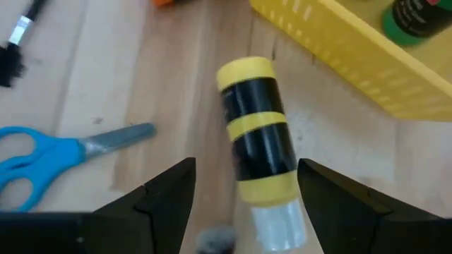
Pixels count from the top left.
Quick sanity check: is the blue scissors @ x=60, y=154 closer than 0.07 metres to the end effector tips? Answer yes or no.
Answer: no
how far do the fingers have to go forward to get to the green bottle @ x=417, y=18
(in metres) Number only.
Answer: 0.047
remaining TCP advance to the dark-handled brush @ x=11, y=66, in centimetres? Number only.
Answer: 6.5
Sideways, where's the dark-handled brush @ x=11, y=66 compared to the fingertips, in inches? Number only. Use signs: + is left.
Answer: 6.2
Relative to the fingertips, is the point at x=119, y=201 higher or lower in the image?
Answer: lower
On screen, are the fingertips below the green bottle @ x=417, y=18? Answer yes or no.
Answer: yes
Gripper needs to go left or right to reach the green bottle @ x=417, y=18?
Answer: right
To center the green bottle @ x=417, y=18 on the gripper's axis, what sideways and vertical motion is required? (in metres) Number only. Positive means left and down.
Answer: -0.098, -0.068
